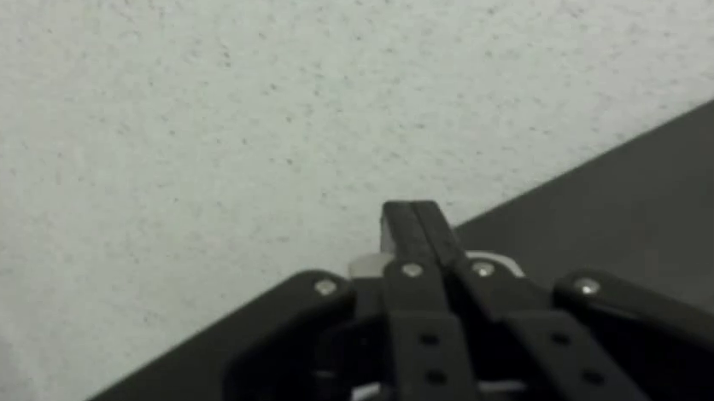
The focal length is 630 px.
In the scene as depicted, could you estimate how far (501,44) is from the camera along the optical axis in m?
0.266

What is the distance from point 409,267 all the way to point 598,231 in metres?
0.291

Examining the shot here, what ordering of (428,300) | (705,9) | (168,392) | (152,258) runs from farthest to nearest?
(152,258), (705,9), (428,300), (168,392)

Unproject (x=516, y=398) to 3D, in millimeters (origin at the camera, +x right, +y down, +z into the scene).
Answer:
(23, 29, 99)

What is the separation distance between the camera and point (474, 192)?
0.921ft

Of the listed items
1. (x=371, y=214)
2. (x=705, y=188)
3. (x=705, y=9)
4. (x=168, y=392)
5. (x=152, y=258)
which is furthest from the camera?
(x=705, y=188)

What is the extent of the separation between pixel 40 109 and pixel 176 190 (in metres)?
0.089

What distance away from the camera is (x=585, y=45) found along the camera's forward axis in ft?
0.853

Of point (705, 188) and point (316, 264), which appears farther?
point (705, 188)

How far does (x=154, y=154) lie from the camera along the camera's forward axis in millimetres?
309

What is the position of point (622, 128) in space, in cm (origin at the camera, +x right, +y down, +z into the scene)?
(10.6, -3.0, 26.5)

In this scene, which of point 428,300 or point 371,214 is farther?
point 371,214

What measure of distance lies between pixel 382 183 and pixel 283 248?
0.194 feet

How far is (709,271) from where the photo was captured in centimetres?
41.2

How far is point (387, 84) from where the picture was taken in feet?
0.914

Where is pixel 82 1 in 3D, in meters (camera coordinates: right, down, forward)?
(-0.139, -0.101, 0.300)

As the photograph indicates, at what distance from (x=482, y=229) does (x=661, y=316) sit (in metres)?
0.175

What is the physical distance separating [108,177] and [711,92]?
0.900 ft

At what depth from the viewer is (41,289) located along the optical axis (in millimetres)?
339

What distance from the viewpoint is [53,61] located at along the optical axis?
0.310m

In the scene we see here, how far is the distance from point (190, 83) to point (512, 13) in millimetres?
150

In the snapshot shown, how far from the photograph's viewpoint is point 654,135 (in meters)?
0.269

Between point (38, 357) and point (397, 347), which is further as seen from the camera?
point (38, 357)
